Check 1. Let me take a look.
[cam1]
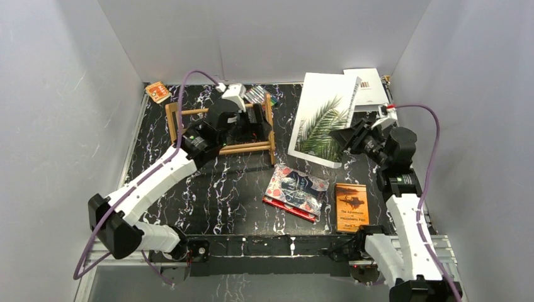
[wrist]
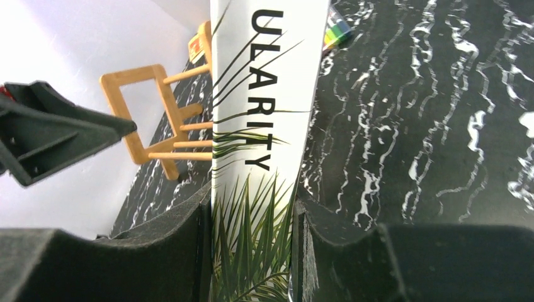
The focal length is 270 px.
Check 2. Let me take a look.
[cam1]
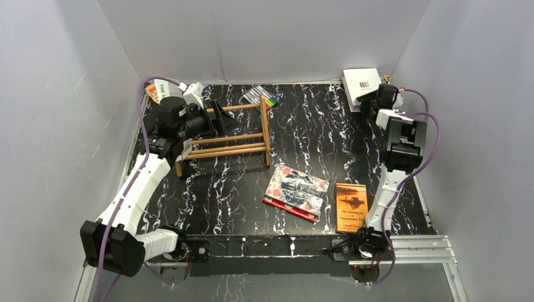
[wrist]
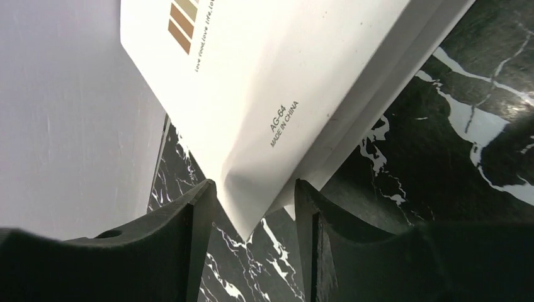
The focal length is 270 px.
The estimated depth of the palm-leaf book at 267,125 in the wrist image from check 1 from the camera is 9.4 cm.
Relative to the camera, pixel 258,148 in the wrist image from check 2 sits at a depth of 13.0 cm.
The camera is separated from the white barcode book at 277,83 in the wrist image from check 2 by 11.4 cm.
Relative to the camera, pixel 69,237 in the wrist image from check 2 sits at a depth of 41.1 cm.
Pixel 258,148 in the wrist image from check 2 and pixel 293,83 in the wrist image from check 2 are 3.6 cm apart.
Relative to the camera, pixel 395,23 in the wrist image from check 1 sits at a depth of 45.7 cm.
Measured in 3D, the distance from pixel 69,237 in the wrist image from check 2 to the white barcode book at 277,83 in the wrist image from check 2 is 45.5 cm.
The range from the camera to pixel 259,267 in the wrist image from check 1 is 11.2 cm.
